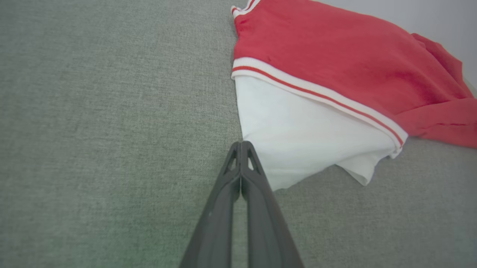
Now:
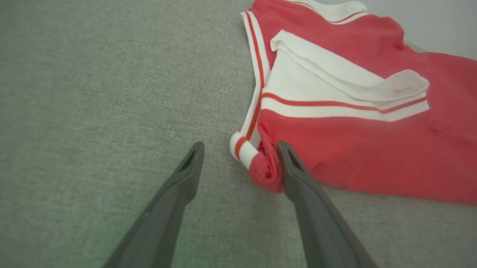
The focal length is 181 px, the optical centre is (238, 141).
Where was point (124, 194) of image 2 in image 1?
[107, 98]
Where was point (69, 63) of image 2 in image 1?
[56, 20]
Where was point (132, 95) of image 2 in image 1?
[108, 38]
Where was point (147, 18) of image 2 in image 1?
out of view
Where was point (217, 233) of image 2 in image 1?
[182, 122]
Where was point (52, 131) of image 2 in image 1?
[46, 61]
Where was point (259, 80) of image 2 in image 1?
moved
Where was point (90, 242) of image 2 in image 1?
[81, 130]
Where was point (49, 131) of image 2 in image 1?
[43, 62]
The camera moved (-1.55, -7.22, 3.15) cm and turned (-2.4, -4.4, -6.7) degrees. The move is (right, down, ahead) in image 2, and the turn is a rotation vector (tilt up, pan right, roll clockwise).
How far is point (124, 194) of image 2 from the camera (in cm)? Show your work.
Same point in image 1: (107, 98)
Lens distortion: small
Corrected for the turn = (107, 98) rotated by (2.4, 4.4, 6.7) degrees = (132, 79)
Disparity in y = 79 - 194 = -115 px
Pixels from centre = 79 - 141 = -62 px
Depth = (focal length * move down - pixels from centre * move ahead) / disparity = (181 * (-7.22) - (-62) * 3.15) / (-115) = (-1306.82 - (-195.3)) / (-115) = -1111.52 / (-115) = 9.7 cm
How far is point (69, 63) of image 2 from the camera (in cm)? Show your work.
Same point in image 1: (56, 20)
Lens distortion: too large to triangulate
Depth by eye ~ 11.5 cm
